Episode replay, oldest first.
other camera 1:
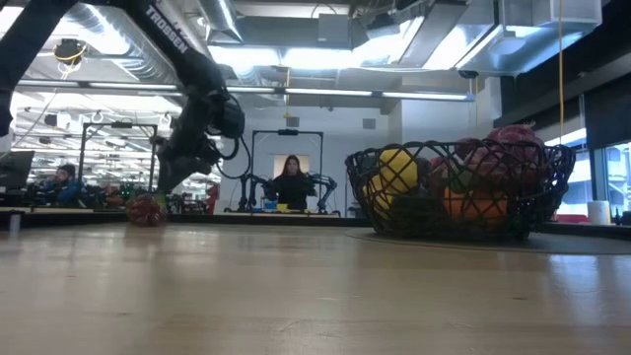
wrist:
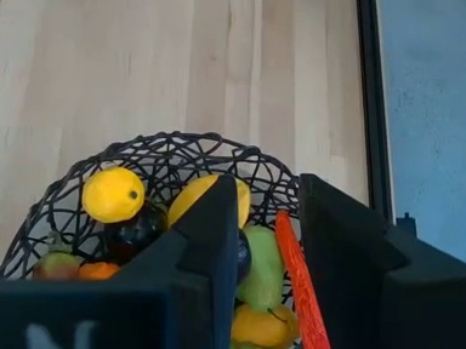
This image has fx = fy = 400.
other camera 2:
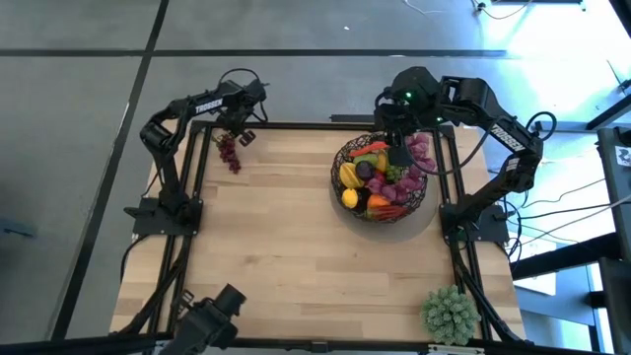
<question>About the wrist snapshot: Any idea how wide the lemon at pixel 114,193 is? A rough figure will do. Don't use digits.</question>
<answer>six centimetres</answer>
